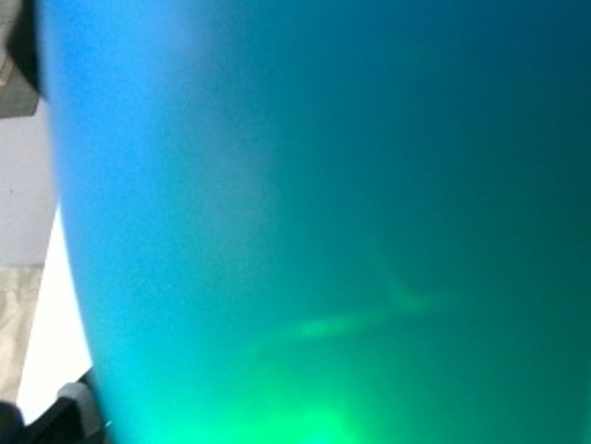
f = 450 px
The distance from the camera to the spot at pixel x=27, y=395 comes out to 22.4cm.
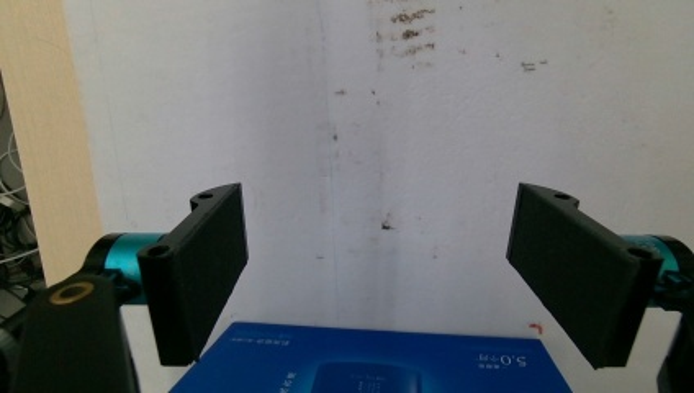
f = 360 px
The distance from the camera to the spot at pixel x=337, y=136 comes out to 25.9cm.
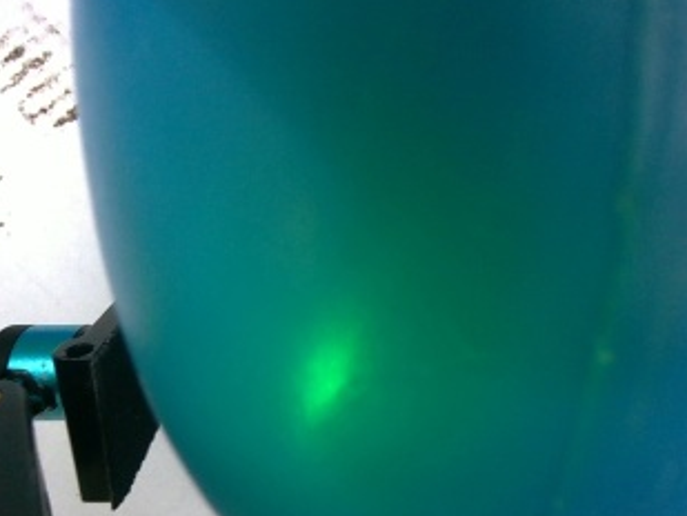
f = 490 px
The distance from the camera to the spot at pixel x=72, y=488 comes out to 15.7cm.
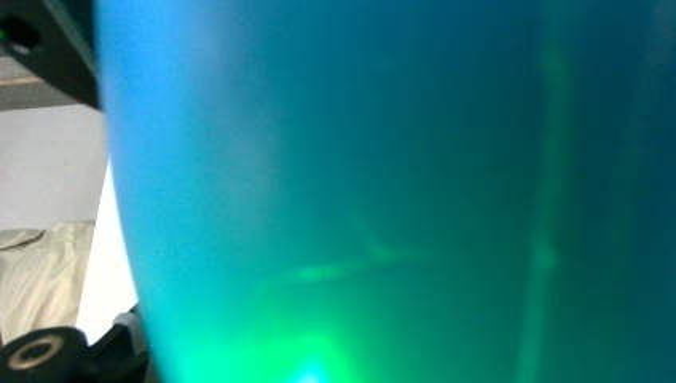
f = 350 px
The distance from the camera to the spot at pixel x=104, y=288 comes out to 22.0cm.
